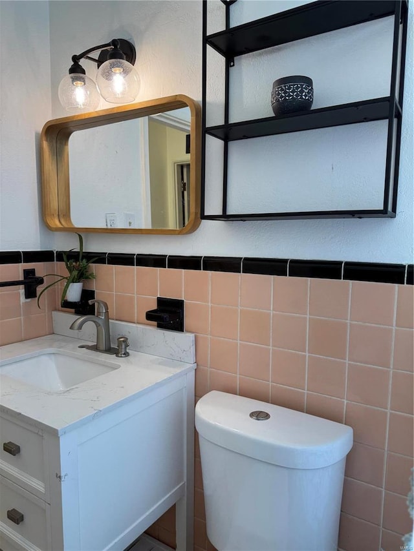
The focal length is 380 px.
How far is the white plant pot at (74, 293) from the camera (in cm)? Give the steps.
Edges: (73, 282), (73, 302)
True size ~ 8.0 cm
Size in pixels = 302 - 282 = 20 px
Depth = focal length * true size / size in pixels = 380 * 8.0 / 20 = 152.0 cm
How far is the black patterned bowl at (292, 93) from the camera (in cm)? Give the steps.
Edges: (270, 95), (313, 95)
True size ~ 11.2 cm
Size in pixels = 313 - 270 = 43 px
Depth = focal length * true size / size in pixels = 380 * 11.2 / 43 = 99.0 cm
